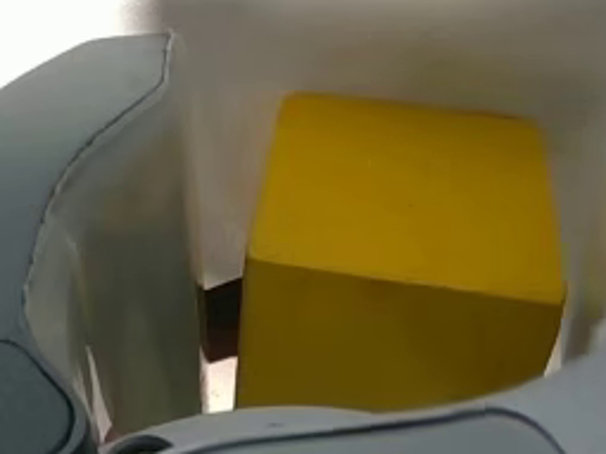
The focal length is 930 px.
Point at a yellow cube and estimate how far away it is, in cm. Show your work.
Position in the image: (400, 248)
Edges: (247, 248), (561, 264)
Apparent size = sqrt((561 - 247)^2 + (264 - 248)^2) = 314 px
True size ≈ 4.0 cm
Distance = focal length * true size / apparent size = 930 * 4.0 / 314 = 11.8 cm
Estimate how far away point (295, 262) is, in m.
0.12
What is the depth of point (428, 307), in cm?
11.5
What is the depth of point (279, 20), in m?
0.14
